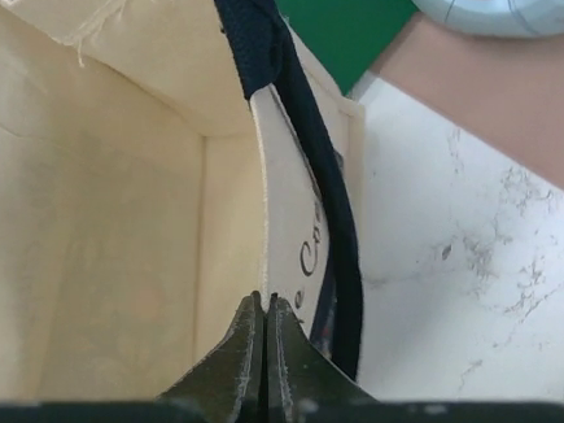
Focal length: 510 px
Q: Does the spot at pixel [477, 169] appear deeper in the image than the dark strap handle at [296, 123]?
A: yes
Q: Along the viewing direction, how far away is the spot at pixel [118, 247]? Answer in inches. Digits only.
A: 12.7
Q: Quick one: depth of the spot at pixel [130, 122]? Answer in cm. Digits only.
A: 32.7
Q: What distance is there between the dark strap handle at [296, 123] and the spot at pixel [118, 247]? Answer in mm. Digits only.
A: 190
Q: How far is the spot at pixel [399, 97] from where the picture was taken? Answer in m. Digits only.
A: 0.443
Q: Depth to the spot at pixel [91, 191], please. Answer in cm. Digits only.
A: 30.5
